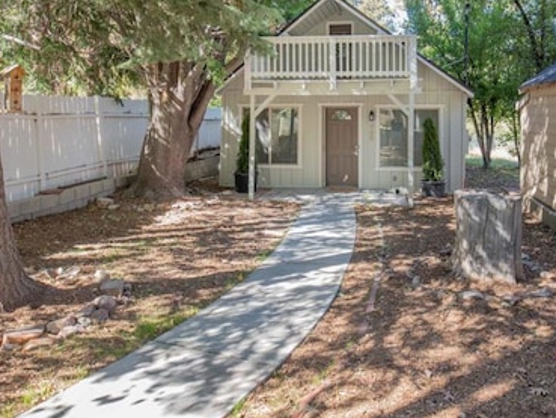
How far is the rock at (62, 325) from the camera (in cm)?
478.5
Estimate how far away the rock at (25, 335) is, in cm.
452.7
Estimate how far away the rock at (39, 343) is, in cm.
448.4
